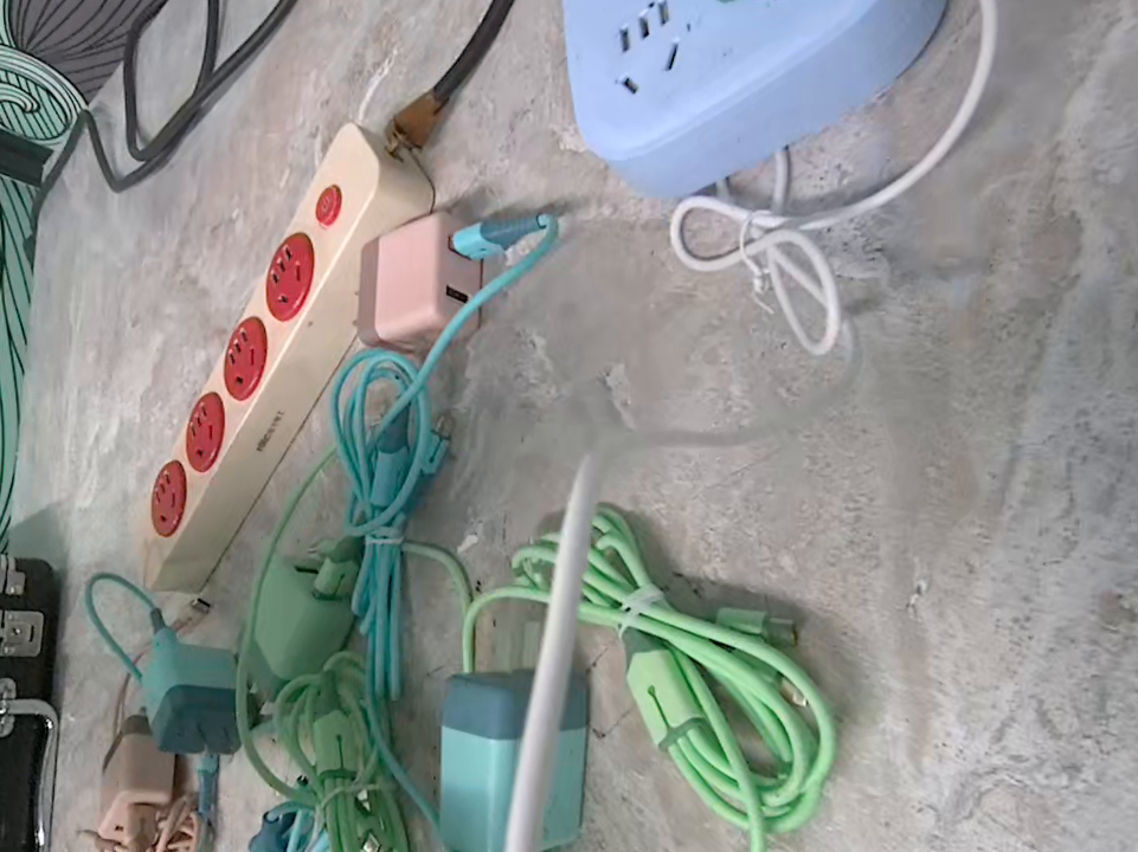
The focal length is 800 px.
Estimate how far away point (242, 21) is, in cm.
49.8
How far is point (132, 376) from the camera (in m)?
0.545
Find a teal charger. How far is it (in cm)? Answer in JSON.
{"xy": [482, 714], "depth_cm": 22.7}
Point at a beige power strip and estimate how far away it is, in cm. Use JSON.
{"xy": [285, 349], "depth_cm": 35.2}
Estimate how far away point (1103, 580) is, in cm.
16.7
